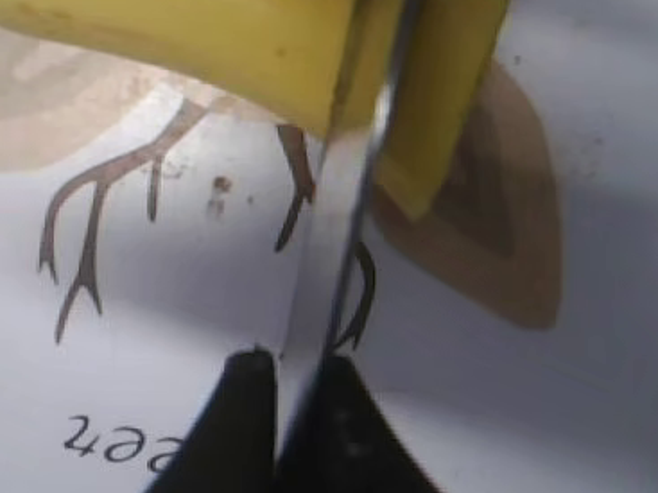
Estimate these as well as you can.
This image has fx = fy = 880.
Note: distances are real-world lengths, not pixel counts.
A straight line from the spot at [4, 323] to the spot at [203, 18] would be 81 mm long.
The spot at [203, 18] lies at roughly 132 mm from the camera.
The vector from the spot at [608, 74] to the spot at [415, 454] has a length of 85 mm.
